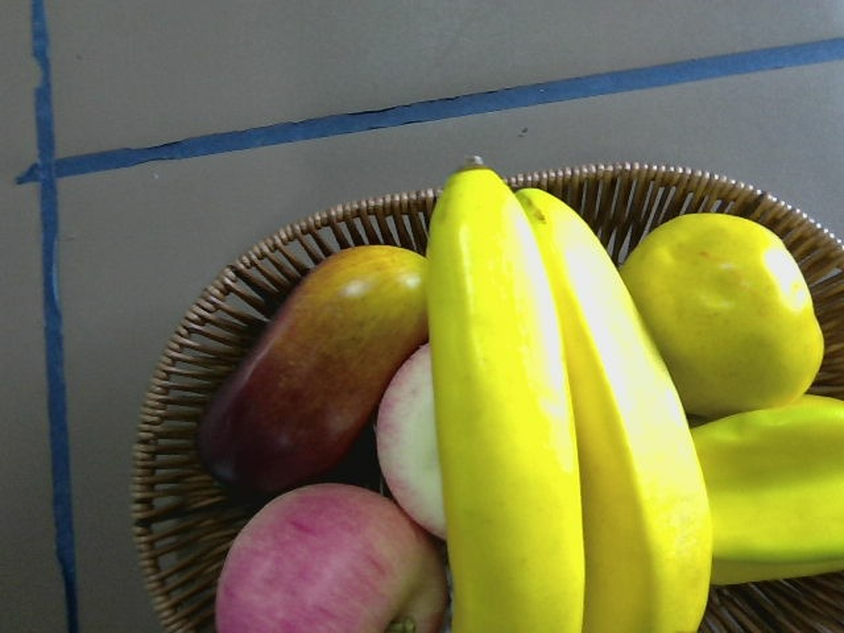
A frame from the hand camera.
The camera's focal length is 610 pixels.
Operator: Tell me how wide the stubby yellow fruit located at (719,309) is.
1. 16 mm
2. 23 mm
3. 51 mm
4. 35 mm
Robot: 3
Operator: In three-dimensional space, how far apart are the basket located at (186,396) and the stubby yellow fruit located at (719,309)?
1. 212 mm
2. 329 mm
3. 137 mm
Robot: 1
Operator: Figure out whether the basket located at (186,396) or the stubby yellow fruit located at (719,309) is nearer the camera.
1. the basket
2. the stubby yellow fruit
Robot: 2
